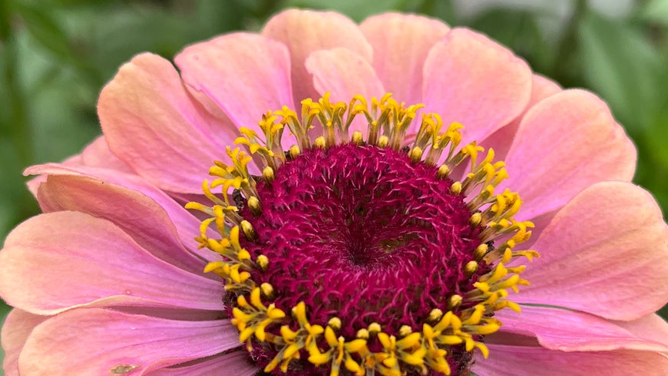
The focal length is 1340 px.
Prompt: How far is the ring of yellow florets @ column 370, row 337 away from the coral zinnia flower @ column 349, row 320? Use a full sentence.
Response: Measured point to point, the ring of yellow florets @ column 370, row 337 and the coral zinnia flower @ column 349, row 320 are 0.003 m apart.

